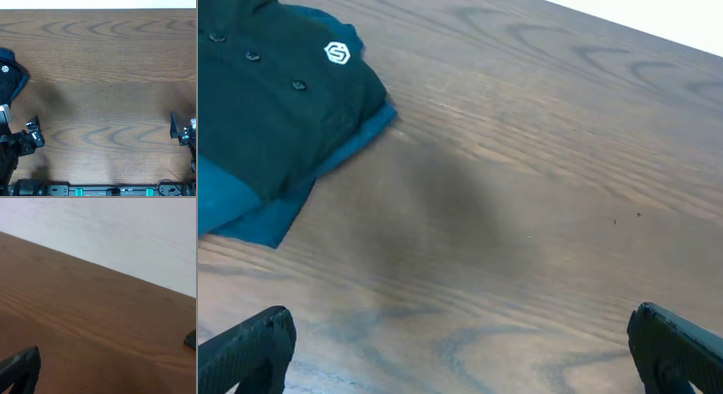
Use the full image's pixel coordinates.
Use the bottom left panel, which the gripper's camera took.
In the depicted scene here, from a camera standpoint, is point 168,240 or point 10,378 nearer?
point 10,378

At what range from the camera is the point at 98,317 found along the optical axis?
0.386m

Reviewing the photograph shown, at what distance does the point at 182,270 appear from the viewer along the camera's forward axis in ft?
1.773

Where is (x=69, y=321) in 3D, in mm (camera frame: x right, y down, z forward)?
(-54, 50, 360)

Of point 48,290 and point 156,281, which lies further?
point 156,281

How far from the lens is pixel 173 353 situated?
0.335 m

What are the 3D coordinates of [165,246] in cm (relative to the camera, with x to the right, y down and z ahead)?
(21.1, -15.4, 52.5)

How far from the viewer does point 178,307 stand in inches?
19.30

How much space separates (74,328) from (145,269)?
34.3 cm

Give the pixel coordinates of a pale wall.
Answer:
[171,235]

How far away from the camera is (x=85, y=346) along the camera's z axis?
1.031ft

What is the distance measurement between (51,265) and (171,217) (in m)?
0.379

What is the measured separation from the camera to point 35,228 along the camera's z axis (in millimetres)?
634

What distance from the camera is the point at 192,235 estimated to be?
487 mm

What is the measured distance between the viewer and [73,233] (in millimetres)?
599

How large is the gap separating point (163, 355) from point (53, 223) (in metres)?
0.525

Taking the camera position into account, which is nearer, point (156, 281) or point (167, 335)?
point (167, 335)

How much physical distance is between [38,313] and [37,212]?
39.8cm
